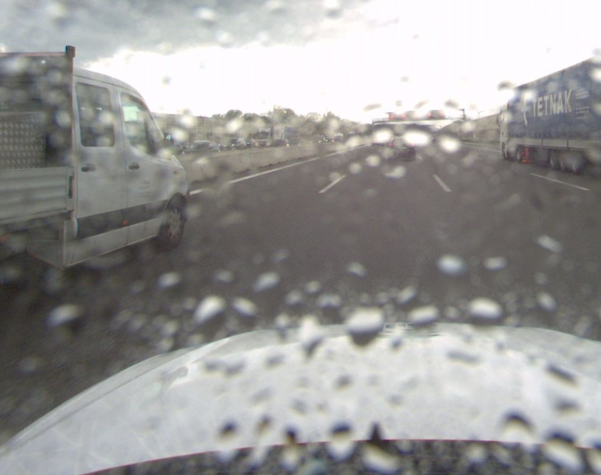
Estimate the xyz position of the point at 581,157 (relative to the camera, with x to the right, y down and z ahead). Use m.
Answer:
(10.05, -2.64, 16.60)

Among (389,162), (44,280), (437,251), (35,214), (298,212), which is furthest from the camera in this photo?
(389,162)

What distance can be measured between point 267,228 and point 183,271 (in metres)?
2.54

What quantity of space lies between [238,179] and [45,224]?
13.9 metres

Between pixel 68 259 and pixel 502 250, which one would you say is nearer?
pixel 68 259

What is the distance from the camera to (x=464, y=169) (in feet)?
68.5

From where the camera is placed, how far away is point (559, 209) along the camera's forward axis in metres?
9.34

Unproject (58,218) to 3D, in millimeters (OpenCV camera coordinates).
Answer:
(-2143, -218, 5177)

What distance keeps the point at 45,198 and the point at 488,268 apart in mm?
4381

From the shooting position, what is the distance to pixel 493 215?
9.04m

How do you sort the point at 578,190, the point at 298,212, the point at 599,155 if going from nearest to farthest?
1. the point at 298,212
2. the point at 578,190
3. the point at 599,155

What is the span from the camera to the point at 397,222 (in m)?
8.89

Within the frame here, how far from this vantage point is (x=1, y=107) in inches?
172

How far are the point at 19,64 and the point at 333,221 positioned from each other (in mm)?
5427

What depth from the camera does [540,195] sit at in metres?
11.5

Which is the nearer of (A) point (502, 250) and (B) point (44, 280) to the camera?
(B) point (44, 280)

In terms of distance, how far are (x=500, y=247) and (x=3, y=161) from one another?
214 inches

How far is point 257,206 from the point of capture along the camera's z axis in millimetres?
11602

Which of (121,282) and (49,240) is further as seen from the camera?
(121,282)

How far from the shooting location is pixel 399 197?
12.4m

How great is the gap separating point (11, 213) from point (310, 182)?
1283 centimetres

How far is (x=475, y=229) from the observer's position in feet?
25.8

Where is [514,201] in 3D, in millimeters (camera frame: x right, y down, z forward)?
(4769, -715, 10776)
